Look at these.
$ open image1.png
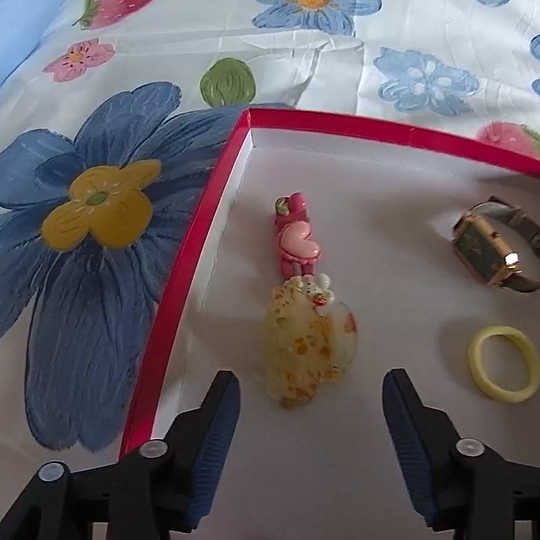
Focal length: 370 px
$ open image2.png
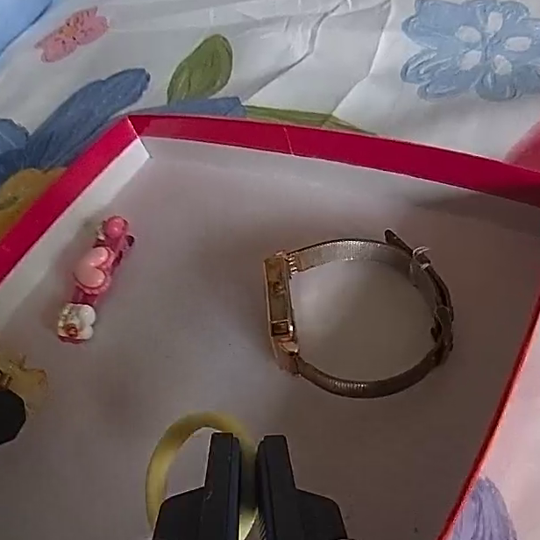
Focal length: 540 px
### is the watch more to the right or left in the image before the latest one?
right

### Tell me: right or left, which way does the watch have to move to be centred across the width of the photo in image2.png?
left

